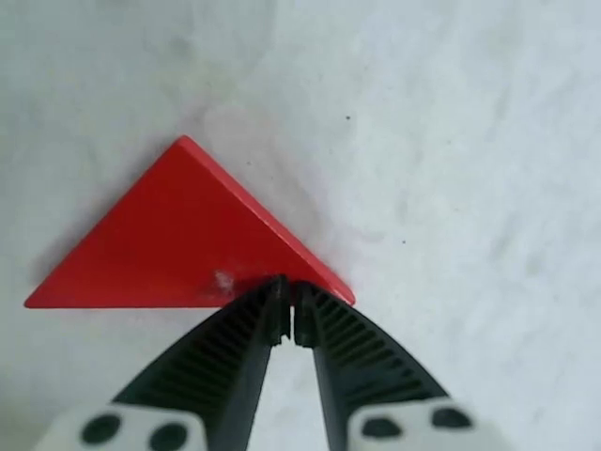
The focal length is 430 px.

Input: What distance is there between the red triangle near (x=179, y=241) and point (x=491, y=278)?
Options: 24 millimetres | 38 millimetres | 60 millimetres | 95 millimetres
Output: 95 millimetres
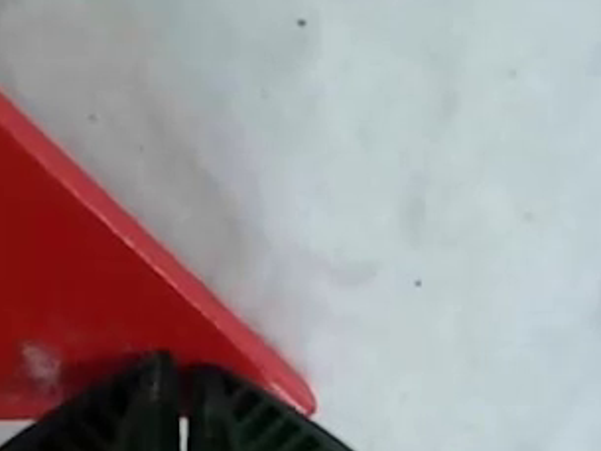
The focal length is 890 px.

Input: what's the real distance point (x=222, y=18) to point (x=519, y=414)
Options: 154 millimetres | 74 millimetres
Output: 74 millimetres
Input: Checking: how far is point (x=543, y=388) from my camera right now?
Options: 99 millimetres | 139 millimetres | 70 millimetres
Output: 139 millimetres
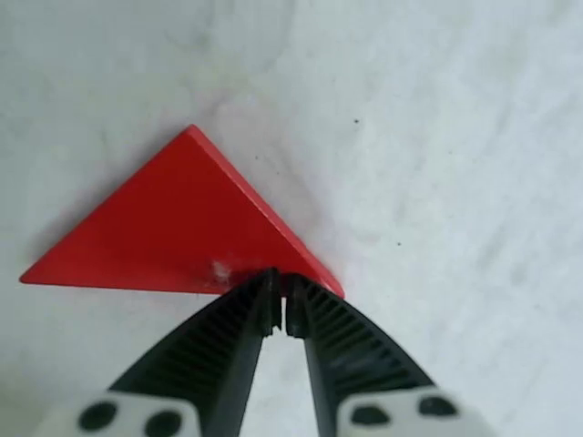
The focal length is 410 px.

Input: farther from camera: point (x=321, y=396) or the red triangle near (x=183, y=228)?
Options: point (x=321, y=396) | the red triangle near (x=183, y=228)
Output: the red triangle near (x=183, y=228)
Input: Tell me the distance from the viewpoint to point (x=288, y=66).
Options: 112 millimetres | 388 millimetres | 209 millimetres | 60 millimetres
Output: 112 millimetres
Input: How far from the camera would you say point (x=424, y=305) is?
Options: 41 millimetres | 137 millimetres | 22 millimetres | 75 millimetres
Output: 137 millimetres
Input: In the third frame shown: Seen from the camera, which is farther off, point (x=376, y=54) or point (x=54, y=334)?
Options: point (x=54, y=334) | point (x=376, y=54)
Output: point (x=54, y=334)
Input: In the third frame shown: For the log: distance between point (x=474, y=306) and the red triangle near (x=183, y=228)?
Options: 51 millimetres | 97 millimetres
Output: 97 millimetres
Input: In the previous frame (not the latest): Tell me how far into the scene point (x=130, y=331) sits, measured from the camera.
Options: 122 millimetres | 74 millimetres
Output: 122 millimetres
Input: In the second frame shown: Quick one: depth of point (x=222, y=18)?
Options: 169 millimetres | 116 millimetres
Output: 116 millimetres
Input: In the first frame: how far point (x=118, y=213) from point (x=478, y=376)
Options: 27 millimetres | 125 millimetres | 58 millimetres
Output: 125 millimetres
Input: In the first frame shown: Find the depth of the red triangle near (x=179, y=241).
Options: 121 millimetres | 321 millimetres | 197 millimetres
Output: 121 millimetres
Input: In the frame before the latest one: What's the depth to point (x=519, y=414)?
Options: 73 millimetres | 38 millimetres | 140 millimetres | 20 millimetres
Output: 140 millimetres
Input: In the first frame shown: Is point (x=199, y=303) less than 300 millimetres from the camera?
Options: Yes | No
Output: Yes
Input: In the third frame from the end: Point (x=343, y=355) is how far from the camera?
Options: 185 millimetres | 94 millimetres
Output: 94 millimetres
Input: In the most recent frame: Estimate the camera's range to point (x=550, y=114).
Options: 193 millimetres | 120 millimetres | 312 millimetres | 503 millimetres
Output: 120 millimetres
